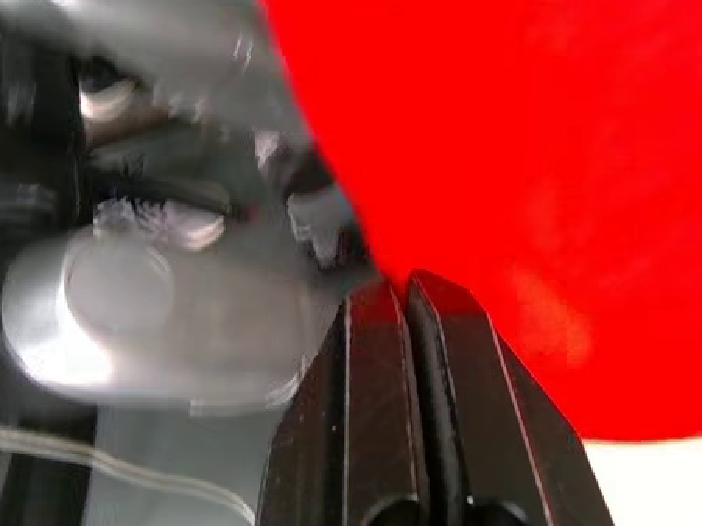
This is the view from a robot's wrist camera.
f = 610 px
Along the camera's viewing axis, the spot at (308, 318) is 408 millimeters out.
Depth-wise, the spot at (298, 276) exceeds the spot at (36, 182) by 101 millimeters.
The z-distance from the camera to the spot at (21, 69) is 335 millimeters.
From the lens, the spot at (67, 97) is about 354 millimeters away.
The spot at (550, 461) sits 62 millimeters from the camera.
